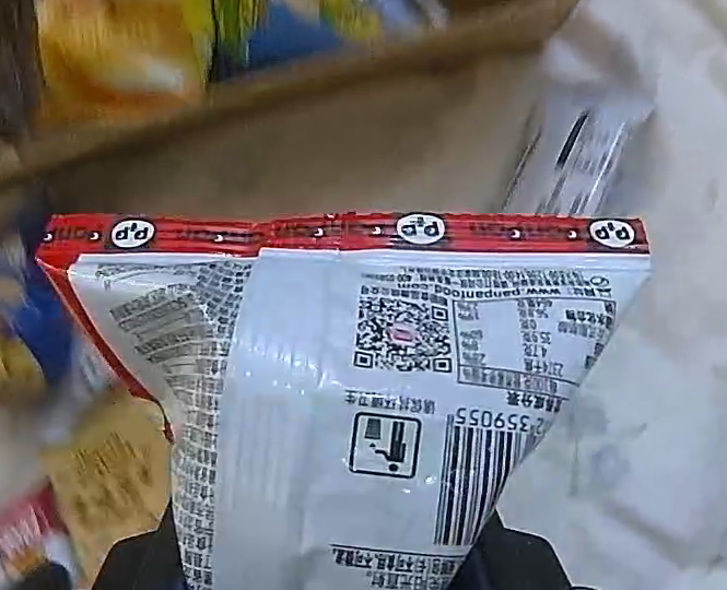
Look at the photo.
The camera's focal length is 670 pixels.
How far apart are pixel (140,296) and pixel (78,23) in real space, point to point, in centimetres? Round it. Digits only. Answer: 16
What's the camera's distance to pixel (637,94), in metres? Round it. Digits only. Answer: 0.21
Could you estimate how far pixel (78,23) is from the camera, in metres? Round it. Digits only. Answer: 0.21
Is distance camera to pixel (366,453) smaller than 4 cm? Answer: No.
